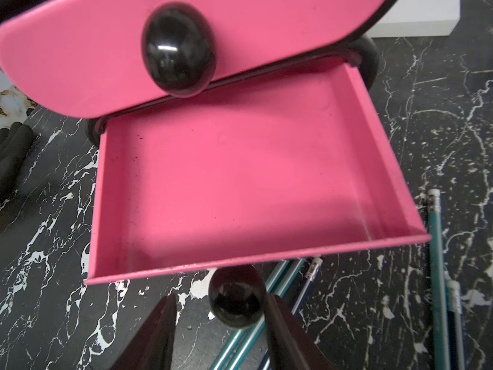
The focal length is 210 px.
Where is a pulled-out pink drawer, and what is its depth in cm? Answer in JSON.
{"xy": [255, 171], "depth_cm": 13.7}
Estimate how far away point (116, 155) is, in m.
0.151
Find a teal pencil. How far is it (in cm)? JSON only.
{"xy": [436, 244], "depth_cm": 15.6}
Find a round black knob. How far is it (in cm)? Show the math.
Position in the image: (177, 37)
Opposite edges: (142, 54), (214, 46)
Apparent size = sqrt((214 - 142)**2 + (54 - 46)**2) = 72 px
Physical size ~ 2.9 cm
Depth = focal length * physical size / apparent size = 210 * 2.9 / 72 = 8.5 cm
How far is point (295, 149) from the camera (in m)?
0.134
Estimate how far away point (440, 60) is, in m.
0.219
